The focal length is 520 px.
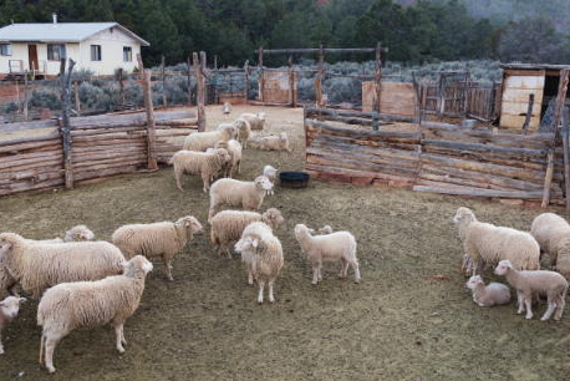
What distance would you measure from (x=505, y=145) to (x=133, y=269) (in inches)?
326

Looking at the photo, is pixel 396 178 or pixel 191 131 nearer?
pixel 396 178

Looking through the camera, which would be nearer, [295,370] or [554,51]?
[295,370]

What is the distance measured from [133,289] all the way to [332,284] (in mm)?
2911

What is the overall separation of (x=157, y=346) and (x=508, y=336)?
160 inches

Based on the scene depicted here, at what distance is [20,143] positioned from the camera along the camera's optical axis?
38.0ft

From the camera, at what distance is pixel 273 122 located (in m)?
20.5

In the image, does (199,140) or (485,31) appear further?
(485,31)

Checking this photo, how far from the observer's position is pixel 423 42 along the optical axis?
40.6 metres

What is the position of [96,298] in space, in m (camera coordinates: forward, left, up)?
(5.61, 2.03, -1.16)

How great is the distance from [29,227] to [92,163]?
3.40m

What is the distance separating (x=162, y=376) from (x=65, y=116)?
8.53 metres

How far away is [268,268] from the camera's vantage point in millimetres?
6895

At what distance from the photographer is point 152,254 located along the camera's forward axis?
740 centimetres

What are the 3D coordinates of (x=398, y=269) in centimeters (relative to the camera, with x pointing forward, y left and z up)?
(799, -173, -120)

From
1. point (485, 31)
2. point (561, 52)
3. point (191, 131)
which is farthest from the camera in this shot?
point (485, 31)

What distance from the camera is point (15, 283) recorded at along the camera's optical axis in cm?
667

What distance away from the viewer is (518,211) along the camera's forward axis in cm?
1038

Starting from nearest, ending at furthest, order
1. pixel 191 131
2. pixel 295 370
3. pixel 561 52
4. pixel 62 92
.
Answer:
pixel 295 370, pixel 62 92, pixel 191 131, pixel 561 52

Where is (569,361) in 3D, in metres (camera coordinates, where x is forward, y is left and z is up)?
(5.62, -3.04, -1.83)

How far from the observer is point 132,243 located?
7.28m

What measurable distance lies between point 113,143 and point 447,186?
8.07 m

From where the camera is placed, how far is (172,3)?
5110 centimetres
